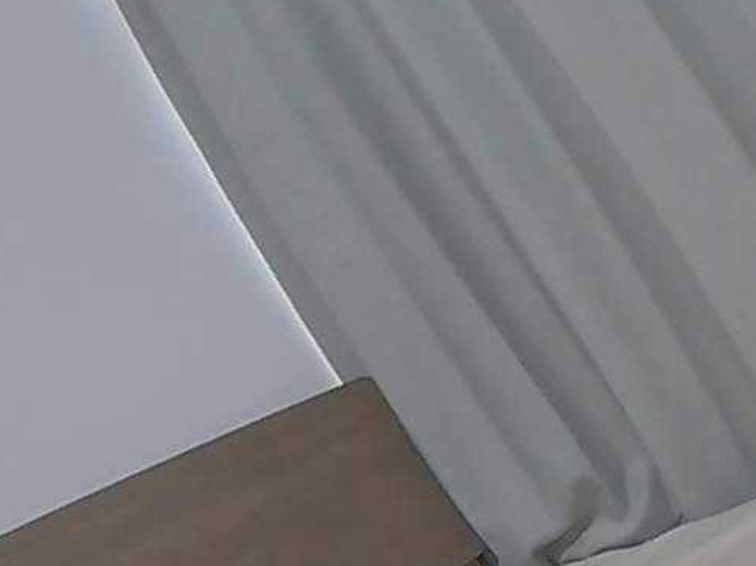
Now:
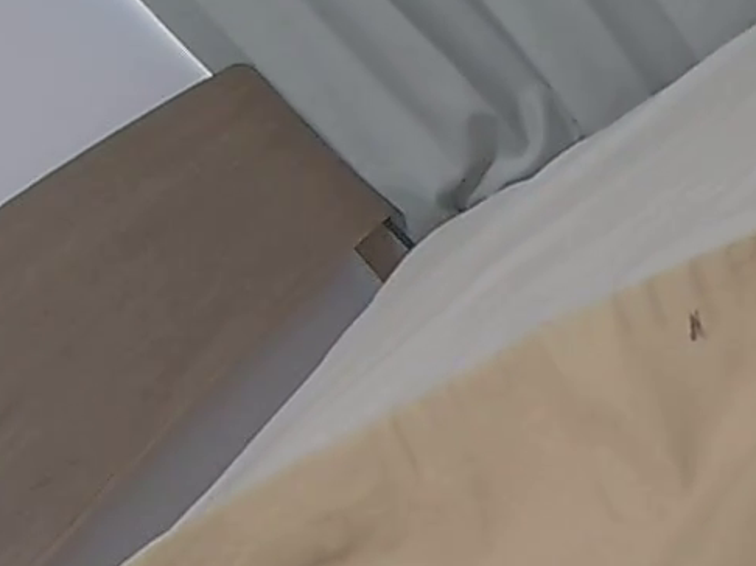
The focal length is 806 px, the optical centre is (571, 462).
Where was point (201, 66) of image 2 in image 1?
[332, 372]
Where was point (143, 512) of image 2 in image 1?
out of view
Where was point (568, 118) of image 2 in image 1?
[670, 496]
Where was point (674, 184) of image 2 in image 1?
out of view
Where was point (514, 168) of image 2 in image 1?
[612, 534]
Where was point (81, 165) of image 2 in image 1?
[197, 457]
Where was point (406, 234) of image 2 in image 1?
out of view
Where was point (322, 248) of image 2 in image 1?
out of view
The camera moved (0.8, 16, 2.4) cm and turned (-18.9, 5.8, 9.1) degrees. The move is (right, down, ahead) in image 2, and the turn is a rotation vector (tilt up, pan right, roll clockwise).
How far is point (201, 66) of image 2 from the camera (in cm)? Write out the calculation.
Same point in image 1: (332, 372)
Lens distortion: too large to triangulate
Depth by eye ≈ 128.7 cm
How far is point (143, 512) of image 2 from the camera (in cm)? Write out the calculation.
Same point in image 1: out of view, so can't triangulate
Depth by eye ≈ 97.9 cm
